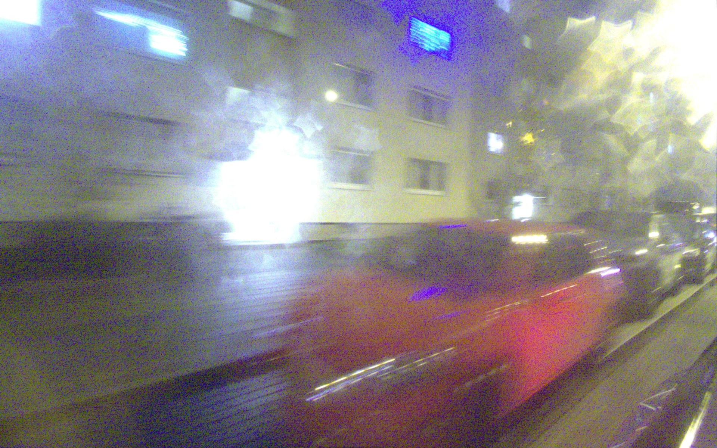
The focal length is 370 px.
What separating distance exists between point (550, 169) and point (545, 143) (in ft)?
6.16

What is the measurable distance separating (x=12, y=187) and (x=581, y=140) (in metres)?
33.2

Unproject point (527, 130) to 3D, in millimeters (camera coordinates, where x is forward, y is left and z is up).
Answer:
(25280, -11887, 5823)

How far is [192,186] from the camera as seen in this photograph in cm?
989

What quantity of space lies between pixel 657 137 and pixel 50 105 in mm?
50600

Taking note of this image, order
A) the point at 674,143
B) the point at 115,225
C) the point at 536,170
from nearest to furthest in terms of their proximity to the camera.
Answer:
1. the point at 115,225
2. the point at 536,170
3. the point at 674,143

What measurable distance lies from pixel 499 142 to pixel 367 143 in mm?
12890

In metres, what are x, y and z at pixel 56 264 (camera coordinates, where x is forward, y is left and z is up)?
(5.71, 4.58, -0.67)

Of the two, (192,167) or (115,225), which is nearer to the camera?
(115,225)

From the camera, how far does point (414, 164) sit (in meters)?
15.1

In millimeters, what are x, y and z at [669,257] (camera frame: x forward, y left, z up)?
(6120, -5217, -600)

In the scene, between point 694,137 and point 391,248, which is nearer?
point 391,248

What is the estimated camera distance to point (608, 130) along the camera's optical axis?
31.9 metres

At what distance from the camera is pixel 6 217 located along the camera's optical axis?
25.5ft

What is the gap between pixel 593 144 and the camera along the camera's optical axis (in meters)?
30.4

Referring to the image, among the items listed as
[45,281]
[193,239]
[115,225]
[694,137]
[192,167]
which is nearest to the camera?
[45,281]

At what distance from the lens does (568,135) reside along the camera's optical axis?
2765cm

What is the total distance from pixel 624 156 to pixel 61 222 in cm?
4154

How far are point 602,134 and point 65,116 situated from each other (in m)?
36.6

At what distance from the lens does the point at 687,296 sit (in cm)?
734

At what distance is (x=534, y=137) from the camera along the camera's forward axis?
25.1m

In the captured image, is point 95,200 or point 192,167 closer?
point 95,200

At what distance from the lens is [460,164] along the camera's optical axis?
16.4 metres
